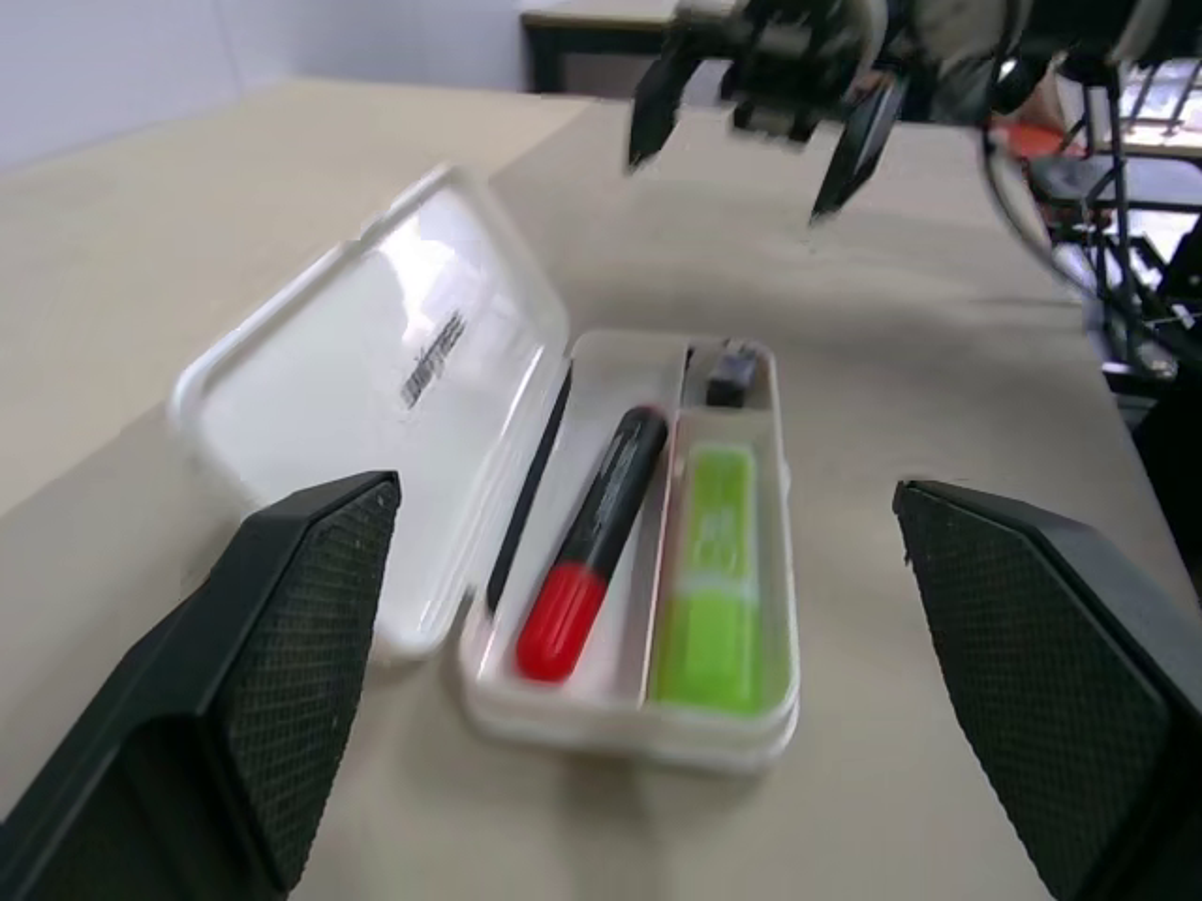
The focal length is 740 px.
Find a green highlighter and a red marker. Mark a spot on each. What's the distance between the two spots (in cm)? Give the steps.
Green highlighter: at (707, 656), depth ≈ 20.2 cm
Red marker: at (560, 620), depth ≈ 21.3 cm
Difference in the image plane ≈ 4.1 cm
Depth difference = 21.3 - 20.2 = 1.1 cm
Straight-line distance = √(difference in the image plane² + depth difference²) = √(4.1² + 1.1²) = 4.2 cm
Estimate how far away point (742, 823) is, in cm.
17.1
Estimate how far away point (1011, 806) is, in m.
0.073
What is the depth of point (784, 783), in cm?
17.8
